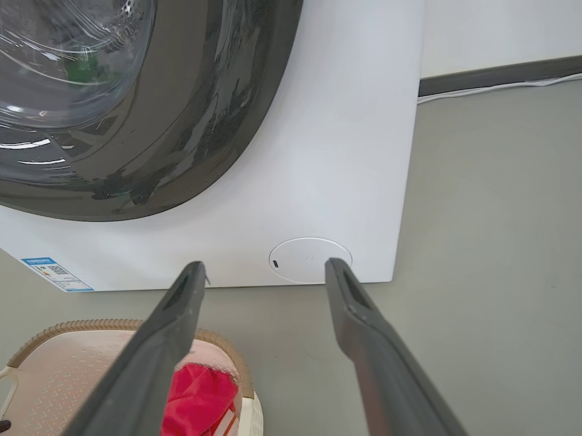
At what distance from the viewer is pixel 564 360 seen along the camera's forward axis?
13.20 inches

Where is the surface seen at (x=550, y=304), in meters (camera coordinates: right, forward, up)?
(0.310, 0.371, -0.104)

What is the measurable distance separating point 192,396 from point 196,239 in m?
0.166

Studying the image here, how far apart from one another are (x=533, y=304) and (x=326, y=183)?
1.027 ft

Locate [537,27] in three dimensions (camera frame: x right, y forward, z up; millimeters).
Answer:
(397, 488, 307)

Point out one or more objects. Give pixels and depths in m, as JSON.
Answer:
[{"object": "washer", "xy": [333, 151], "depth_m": 0.239}]

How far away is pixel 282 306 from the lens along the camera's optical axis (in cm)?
42.8

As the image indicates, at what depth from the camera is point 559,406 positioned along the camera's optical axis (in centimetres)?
30.8

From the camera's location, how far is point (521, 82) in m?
0.555

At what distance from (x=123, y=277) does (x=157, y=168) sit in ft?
0.938

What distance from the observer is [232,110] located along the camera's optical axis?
0.188 metres

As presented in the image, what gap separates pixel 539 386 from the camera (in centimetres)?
32.3

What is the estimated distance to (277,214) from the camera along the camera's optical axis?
30.1 cm

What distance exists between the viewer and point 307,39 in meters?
0.175

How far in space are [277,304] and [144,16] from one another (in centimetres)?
37.0

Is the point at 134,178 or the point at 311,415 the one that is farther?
the point at 311,415

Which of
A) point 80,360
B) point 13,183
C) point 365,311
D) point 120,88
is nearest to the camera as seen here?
point 365,311

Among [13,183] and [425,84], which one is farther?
[425,84]
